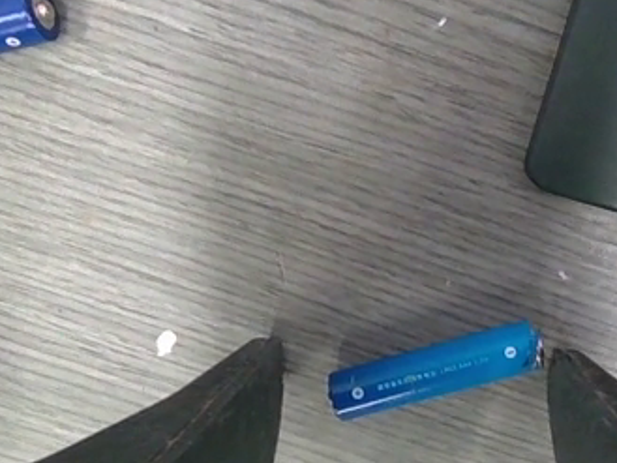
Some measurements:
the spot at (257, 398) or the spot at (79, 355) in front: spot at (257, 398)
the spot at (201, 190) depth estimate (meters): 0.146
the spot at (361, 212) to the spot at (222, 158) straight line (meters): 0.028
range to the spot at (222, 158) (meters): 0.144
